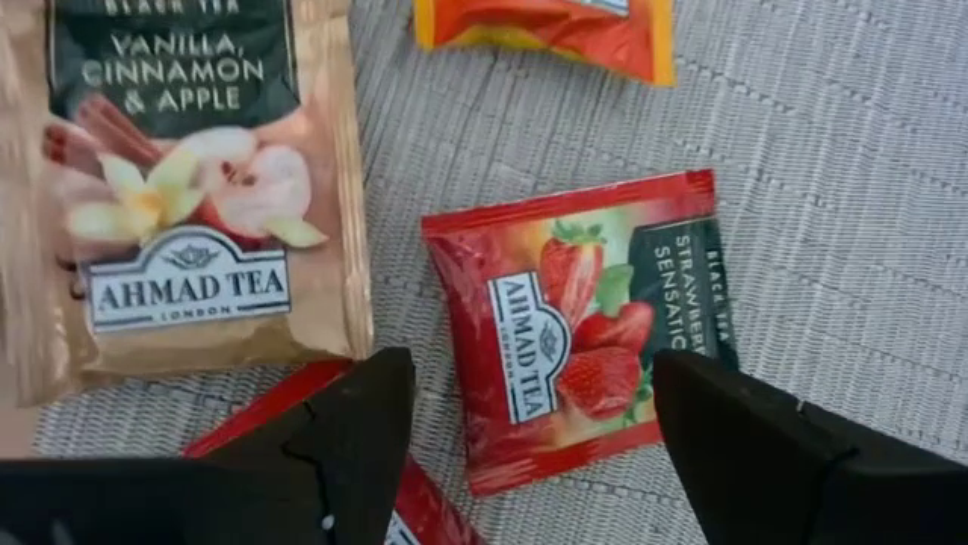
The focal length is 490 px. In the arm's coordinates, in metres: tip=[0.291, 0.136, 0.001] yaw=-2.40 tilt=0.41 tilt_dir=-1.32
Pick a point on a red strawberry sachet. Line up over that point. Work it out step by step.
Red strawberry sachet: at (583, 324)
Spot straight below the gripper: (532, 355)
Offset right in the picture ~ 0.012 m
Offset up in the picture ~ 0.008 m
Picture right, in the arm's axes = (cos(yaw), sin(yaw)) = (cos(-2.40), sin(-2.40)) = (-0.737, -0.675)
Picture up, in the arm's axes = (-sin(yaw), cos(yaw)) = (0.675, -0.737)
Move = offset right * picture right + offset up * picture up = 0.012 * (-0.737, -0.675) + 0.008 * (0.675, -0.737) = (-0.003, -0.014) m
Goal = tip + move = (0.291, 0.136) + (-0.003, -0.014) = (0.288, 0.122) m
Length of the move = sqrt((-0.003)**2 + (-0.014)**2) = 0.014 m
Lined up to begin with (within 0.02 m)? 0.014 < 0.02, so yes
